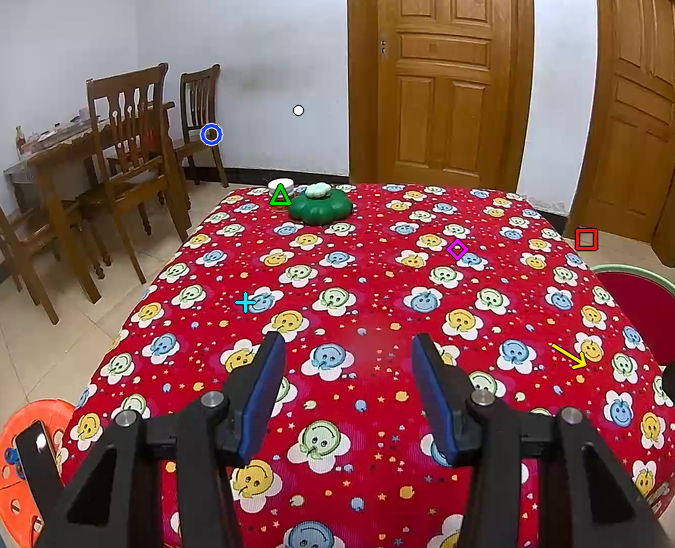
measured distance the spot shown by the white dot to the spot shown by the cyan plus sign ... 1724 millimetres.
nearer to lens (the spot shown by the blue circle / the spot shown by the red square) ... The spot shown by the red square.
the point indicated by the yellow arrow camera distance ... 205 millimetres.
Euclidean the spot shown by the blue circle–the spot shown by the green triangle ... 1840 millimetres.
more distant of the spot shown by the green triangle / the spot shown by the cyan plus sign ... The spot shown by the green triangle.
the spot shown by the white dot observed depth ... 1688 millimetres.
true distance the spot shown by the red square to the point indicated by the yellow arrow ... 1788 millimetres.
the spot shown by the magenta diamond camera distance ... 369 millimetres.
